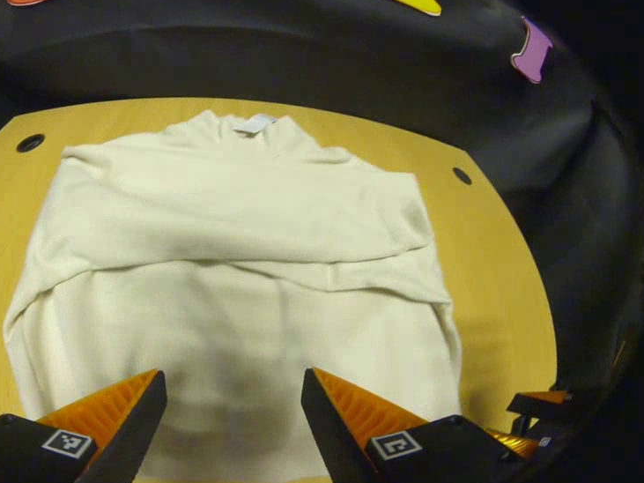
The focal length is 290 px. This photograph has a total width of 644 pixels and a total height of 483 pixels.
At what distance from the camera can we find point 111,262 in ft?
0.61

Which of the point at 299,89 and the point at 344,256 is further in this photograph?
the point at 299,89

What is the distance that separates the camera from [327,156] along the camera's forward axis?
0.36m

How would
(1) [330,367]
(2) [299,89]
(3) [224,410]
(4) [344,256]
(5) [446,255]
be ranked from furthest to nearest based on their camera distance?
(2) [299,89]
(5) [446,255]
(4) [344,256]
(1) [330,367]
(3) [224,410]

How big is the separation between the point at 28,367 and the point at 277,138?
410 mm

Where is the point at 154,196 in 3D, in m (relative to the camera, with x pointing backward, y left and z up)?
(-0.241, 0.162, 0.054)

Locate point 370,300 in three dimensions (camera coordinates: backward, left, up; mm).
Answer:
(-257, -47, -60)

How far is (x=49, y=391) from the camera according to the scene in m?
0.10

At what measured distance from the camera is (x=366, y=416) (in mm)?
92

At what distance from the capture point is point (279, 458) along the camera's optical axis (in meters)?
0.14

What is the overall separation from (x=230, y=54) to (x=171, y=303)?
0.47m

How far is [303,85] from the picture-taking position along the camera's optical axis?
1.531ft

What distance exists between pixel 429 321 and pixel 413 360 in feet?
0.17

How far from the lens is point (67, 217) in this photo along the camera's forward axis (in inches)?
7.32

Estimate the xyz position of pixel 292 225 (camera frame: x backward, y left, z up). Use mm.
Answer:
(-273, 29, 18)

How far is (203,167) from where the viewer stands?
28.7 centimetres

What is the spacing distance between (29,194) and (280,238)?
1.068 feet

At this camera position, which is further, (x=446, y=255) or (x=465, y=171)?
(x=465, y=171)

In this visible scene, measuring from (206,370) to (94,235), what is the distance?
6.59 inches

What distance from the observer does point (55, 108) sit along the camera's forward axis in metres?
0.32

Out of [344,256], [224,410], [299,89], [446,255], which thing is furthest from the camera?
[299,89]

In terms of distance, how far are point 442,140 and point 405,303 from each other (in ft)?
1.80
